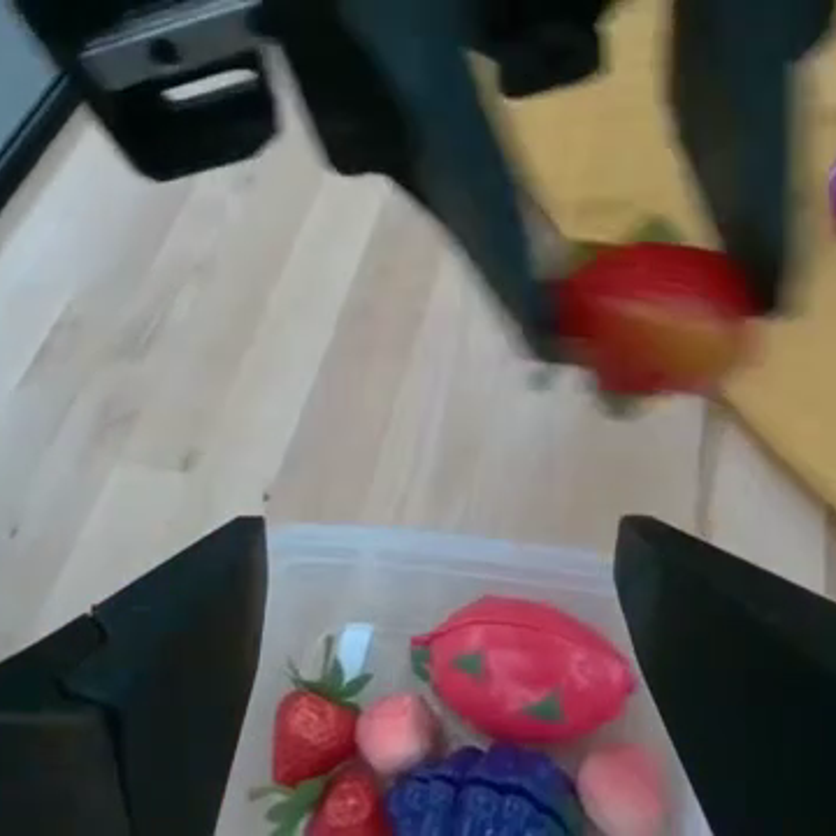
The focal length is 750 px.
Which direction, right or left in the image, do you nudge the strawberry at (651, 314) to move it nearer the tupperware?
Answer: left
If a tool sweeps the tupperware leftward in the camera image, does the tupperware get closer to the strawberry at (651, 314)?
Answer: no
